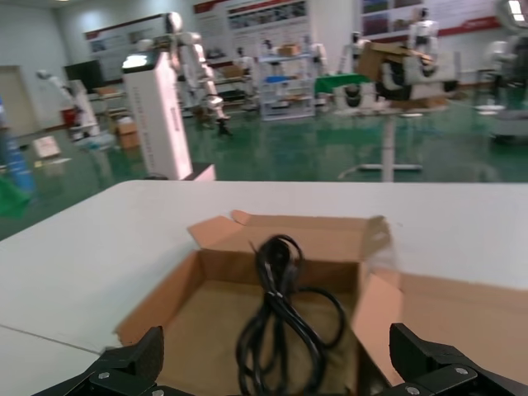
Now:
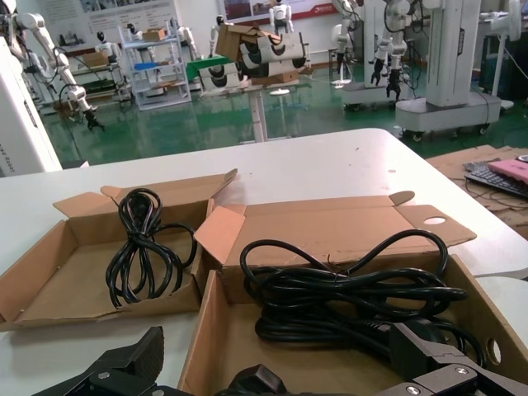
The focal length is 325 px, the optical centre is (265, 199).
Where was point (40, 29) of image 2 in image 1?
[195, 45]
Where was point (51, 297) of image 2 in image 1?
[173, 341]
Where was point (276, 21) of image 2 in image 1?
[418, 37]
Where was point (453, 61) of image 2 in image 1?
out of view
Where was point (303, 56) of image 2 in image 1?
[456, 79]
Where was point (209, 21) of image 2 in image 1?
[343, 37]
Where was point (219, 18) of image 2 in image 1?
[354, 35]
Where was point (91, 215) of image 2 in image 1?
[223, 251]
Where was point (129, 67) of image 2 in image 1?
[261, 79]
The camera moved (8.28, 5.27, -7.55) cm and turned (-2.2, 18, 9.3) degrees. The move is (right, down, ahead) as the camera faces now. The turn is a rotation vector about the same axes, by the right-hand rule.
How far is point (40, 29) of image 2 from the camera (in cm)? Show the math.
Same point in image 1: (195, 45)
Lens distortion: small
Without the rotation = (195, 45) rotated by (2.2, -18, -9.3) degrees = (43, 30)
Disparity in x = 43 − 40 = 3 px, too small to triangulate
Estimated depth ≈ 208.3 cm
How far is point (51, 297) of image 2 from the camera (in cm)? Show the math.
Same point in image 1: (173, 341)
Lens distortion: small
Without the rotation = (173, 341) rotated by (2.2, -18, -9.3) degrees = (79, 369)
Disparity in y = 369 − 297 = 72 px
Pixels from centre = 369 − 199 = 170 px
Depth = (focal length × move down − pixels from centre × move ahead) / disparity = (325 × 5.27 − 170 × (-7.55)) / 72 = (1712.75 − (-1283.5)) / 72 = 2996.25 / 72 = 41.6 cm
